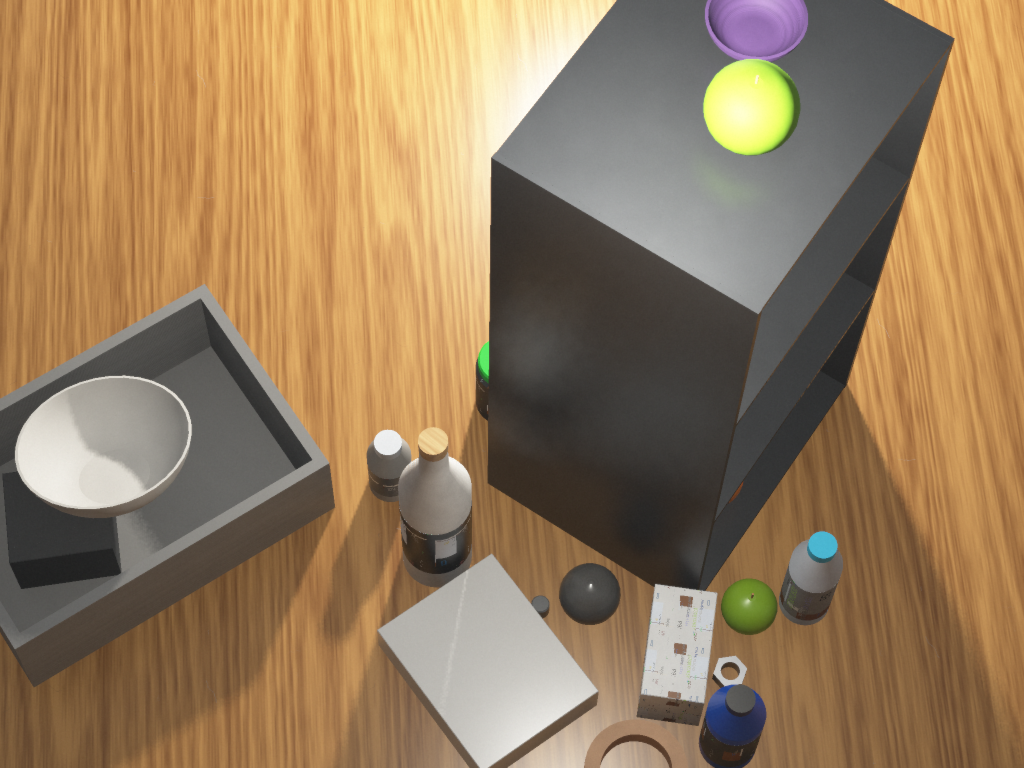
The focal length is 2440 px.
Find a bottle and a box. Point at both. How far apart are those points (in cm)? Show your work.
Bottle: pixel (732, 727), depth ≈ 248.5 cm
Box: pixel (677, 655), depth ≈ 256.1 cm
Gap in the image plane ≈ 8.2 cm
Depth gap = 256.1 − 248.5 = 7.6 cm
Straight-line distance = √(gap in the image plane² + depth gap²) = √(8.2² + 7.6²) = 11.2 cm
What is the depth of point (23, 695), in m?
2.612
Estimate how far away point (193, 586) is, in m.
2.654
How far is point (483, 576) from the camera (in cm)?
262.8
